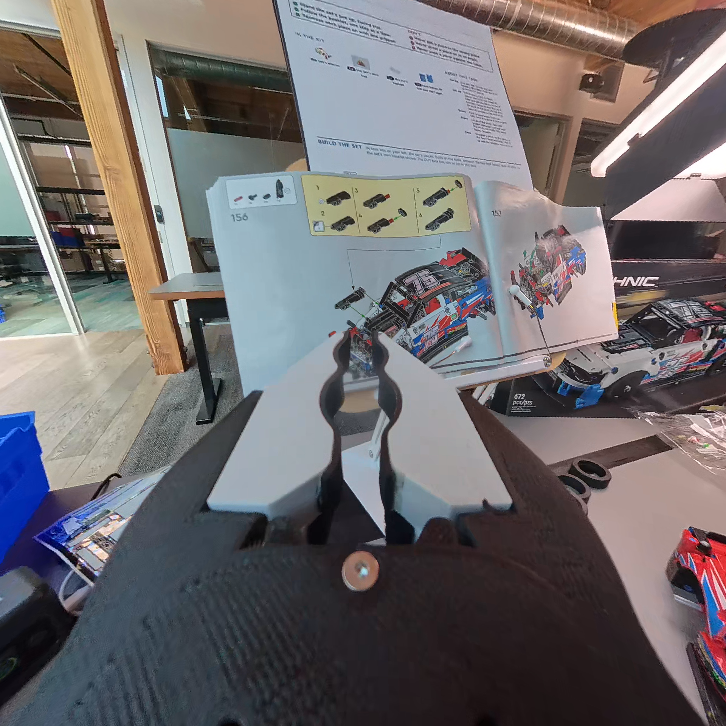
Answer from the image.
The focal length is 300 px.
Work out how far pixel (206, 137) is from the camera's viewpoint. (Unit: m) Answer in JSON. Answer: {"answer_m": 2.94}
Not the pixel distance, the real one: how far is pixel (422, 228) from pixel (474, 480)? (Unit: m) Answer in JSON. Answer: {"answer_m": 0.28}
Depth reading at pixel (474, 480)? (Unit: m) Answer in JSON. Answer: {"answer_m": 0.07}
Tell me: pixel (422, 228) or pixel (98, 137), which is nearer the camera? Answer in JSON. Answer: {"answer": "pixel (422, 228)"}
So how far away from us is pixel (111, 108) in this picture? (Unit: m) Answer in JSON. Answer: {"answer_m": 1.64}
